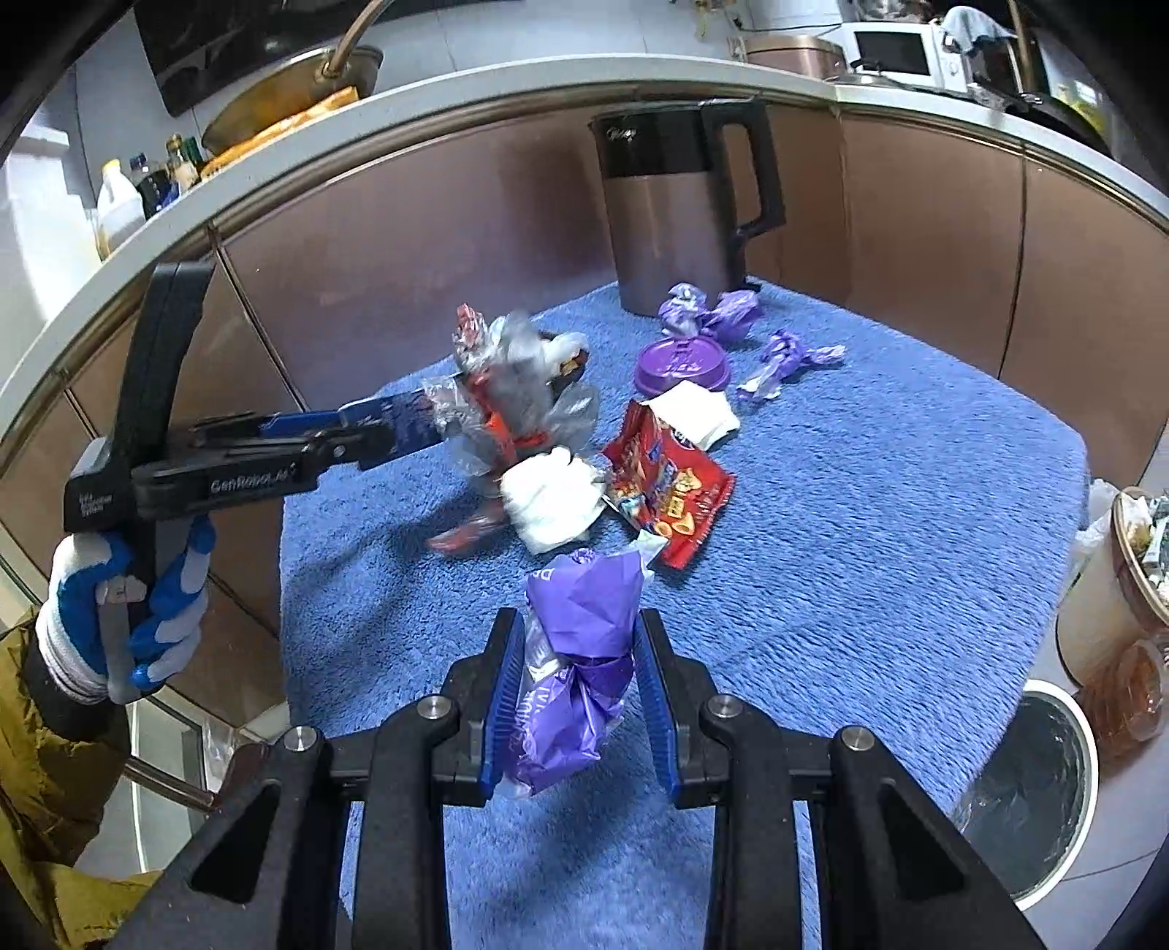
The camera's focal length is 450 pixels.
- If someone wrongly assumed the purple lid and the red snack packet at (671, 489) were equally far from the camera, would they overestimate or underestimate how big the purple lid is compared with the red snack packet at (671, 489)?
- Underestimate
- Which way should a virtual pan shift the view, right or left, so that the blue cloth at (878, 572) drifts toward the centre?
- Right
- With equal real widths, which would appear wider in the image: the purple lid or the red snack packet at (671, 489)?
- The red snack packet
